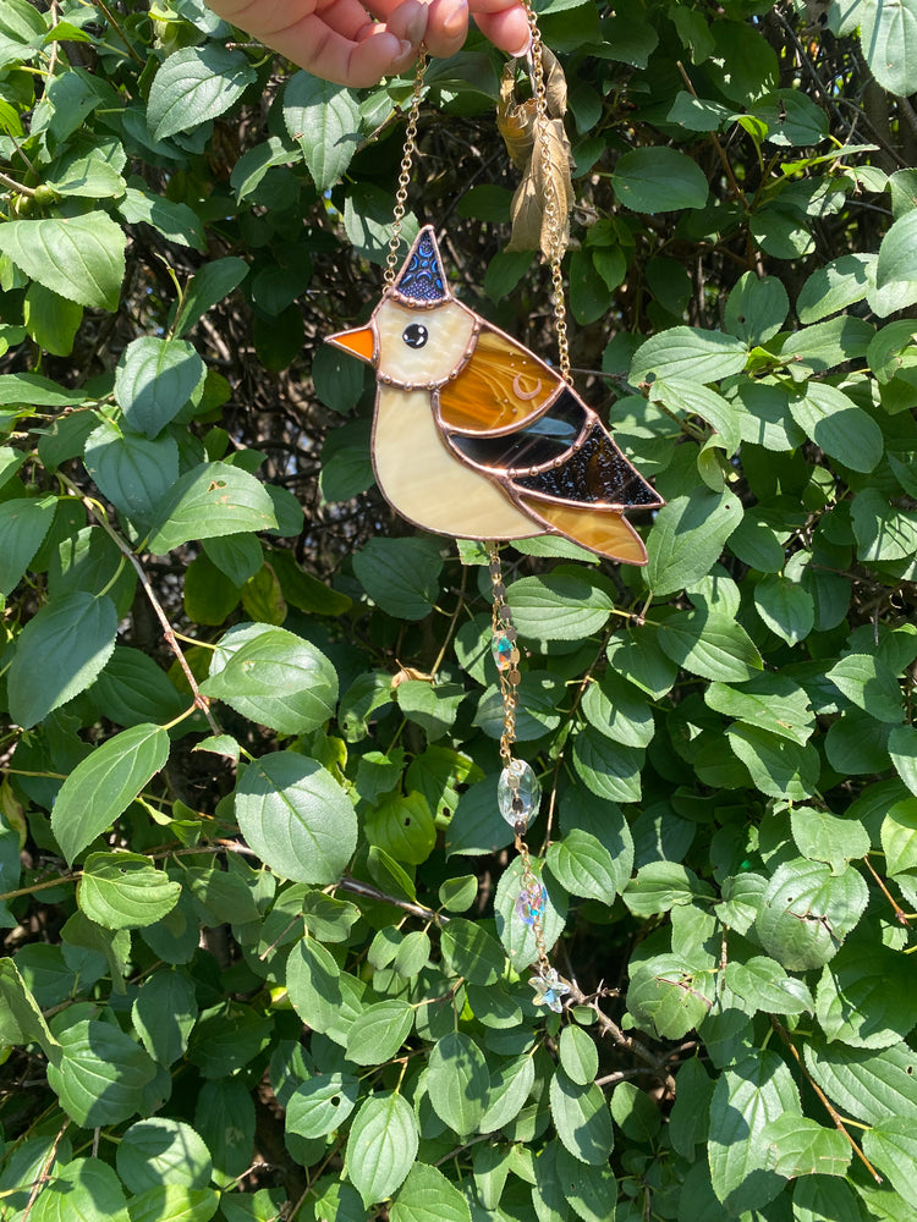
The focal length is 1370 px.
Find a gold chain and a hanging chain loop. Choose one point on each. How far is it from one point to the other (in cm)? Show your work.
Gold chain: pixel (508, 741), depth ≈ 51.2 cm
Hanging chain loop: pixel (405, 170), depth ≈ 47.1 cm
Gap across the image ≈ 20.4 cm
Depth gap = 51.2 - 47.1 = 4.1 cm
Distance = sqrt(gap across the image^2 + depth gap^2) = sqrt(20.4^2 + 4.1^2) = 20.8 cm
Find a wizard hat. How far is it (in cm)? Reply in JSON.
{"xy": [423, 273], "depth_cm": 46.4}
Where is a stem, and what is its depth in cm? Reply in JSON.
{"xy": [152, 598], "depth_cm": 49.1}
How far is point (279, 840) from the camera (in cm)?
47.9
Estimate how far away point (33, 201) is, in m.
0.56
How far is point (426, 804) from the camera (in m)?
0.58
